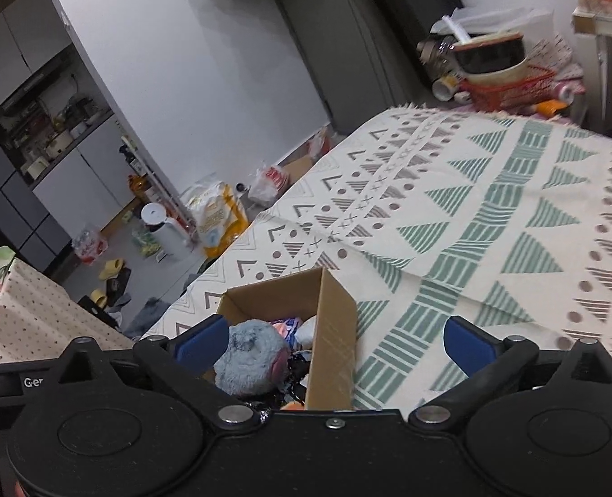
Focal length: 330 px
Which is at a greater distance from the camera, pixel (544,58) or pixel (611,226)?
pixel (544,58)
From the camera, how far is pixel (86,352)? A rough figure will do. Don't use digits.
three inches
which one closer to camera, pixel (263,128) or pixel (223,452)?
pixel (223,452)
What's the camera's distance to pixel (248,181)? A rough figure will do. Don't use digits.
sixty-two inches
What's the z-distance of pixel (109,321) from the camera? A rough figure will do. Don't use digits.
fifty-three inches
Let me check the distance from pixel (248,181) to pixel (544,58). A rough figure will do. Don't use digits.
fifty-three inches
